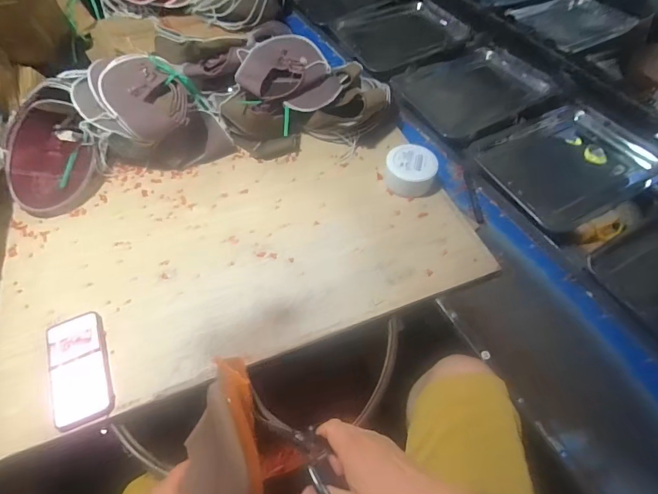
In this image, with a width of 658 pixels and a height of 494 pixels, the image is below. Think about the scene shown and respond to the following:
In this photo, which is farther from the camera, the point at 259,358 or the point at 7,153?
the point at 7,153

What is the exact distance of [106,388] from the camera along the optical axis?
566mm

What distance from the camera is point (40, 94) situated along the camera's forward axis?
0.779 meters

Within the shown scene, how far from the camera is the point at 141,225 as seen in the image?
0.743 m

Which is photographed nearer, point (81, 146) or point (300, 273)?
point (300, 273)

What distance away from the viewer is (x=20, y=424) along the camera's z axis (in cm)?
57.3

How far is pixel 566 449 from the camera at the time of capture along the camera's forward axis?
55.8 centimetres

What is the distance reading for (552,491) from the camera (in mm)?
555

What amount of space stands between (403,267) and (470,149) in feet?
1.195

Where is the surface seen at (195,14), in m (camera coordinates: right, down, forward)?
(-0.363, -0.634, 1.047)

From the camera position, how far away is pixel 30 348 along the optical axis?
62.3 centimetres

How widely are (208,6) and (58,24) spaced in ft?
1.354

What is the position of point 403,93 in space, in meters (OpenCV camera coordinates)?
(0.200, -0.410, 1.027)

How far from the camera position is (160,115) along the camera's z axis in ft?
2.455

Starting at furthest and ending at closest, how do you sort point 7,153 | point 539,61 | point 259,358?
1. point 539,61
2. point 7,153
3. point 259,358

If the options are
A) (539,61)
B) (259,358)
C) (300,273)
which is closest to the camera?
(259,358)

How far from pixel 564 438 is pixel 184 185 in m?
0.805

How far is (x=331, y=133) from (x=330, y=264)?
12.99 inches

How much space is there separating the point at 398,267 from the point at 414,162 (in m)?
0.225

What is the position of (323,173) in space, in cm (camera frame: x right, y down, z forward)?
(-1.2, -15.9, 83.0)

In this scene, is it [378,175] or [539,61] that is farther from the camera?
[539,61]

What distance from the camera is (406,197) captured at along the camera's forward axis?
0.802m

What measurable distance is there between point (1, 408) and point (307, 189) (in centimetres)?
61.9
